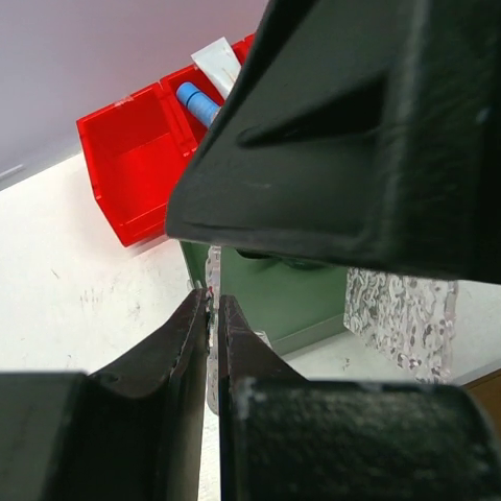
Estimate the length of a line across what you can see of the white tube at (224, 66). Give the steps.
Physical size ≈ 4.1 cm
Edges: (208, 77), (236, 59)
Size in the image = √((236 - 208)² + (77 - 59)²) = 33 px
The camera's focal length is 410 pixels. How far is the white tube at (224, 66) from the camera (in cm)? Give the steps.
Distance from the camera = focal length · physical size / size in the image = 410 · 4.1 / 33 = 50.9 cm
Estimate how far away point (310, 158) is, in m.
0.07
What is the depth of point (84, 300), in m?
0.50
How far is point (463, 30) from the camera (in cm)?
4.7
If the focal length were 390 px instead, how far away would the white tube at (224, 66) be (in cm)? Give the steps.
Distance from the camera = focal length · physical size / size in the image = 390 · 4.1 / 33 = 48.5 cm
